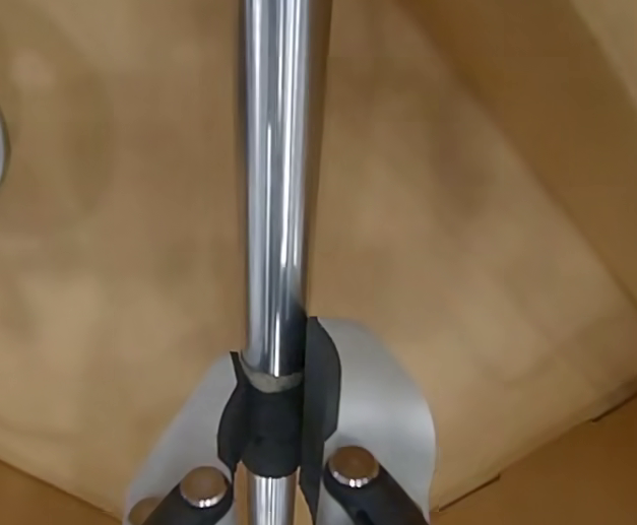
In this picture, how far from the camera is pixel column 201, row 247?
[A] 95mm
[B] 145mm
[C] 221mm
[B] 145mm
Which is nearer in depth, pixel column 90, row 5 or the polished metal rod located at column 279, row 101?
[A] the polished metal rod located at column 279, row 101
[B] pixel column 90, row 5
[A] the polished metal rod located at column 279, row 101
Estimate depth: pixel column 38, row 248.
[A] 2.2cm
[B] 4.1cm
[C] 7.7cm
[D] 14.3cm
[D] 14.3cm
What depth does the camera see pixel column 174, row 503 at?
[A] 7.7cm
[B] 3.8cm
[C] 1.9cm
[A] 7.7cm
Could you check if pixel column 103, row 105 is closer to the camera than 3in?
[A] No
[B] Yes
[A] No
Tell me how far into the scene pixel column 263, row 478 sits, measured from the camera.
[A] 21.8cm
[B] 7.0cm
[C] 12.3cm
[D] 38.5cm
[C] 12.3cm
